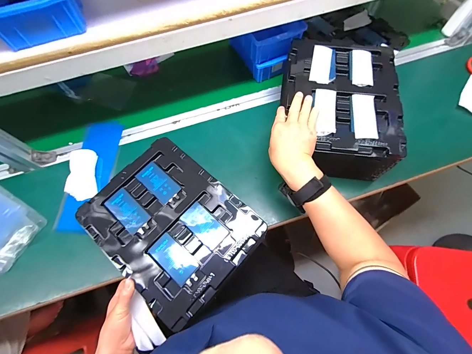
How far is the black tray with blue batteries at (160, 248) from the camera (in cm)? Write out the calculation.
Endpoints: (113, 176), (216, 293)
Physical size ≈ 27.4 cm
Size in pixels = √((216 − 113)² + (293 − 176)²) = 156 px
Focal length ≈ 240 px
Depth = focal length × physical size / size in pixels = 240 × 27.4 / 156 = 42.2 cm
